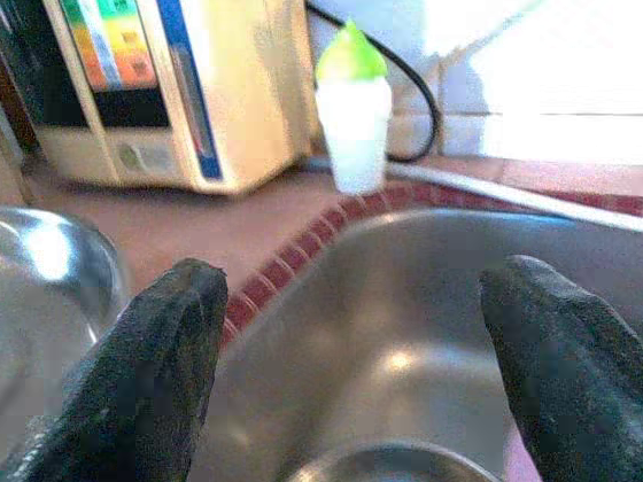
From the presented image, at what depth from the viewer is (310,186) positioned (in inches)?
14.66

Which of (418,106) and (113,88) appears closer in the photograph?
(113,88)

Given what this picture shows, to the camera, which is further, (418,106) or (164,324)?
(418,106)

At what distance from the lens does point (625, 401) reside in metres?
0.058

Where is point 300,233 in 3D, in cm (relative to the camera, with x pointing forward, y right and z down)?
(30.7, -1.4, -0.5)

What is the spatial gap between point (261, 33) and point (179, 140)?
0.302 feet

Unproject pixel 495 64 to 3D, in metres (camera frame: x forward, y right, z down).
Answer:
(0.358, 0.135, -0.137)

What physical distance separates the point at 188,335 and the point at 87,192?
38.6cm

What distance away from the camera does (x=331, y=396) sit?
0.318 m

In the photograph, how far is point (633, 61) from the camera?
319 millimetres

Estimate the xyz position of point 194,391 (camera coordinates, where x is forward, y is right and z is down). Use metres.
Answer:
(0.079, -0.022, 0.026)

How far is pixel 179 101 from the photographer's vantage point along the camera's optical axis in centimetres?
30.5

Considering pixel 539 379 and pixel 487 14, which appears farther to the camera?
pixel 487 14

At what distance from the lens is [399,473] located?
0.923 ft

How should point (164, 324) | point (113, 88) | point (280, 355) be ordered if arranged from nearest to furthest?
point (164, 324) → point (280, 355) → point (113, 88)

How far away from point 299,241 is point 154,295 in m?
0.223

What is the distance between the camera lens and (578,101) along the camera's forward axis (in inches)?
13.53

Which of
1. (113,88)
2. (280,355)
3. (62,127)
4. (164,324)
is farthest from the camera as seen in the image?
(62,127)

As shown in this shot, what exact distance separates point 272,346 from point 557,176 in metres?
0.239

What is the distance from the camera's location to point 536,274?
86mm

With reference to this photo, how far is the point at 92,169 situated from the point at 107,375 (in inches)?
14.34

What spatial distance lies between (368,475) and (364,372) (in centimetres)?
7.4

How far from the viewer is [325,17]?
1.296 feet
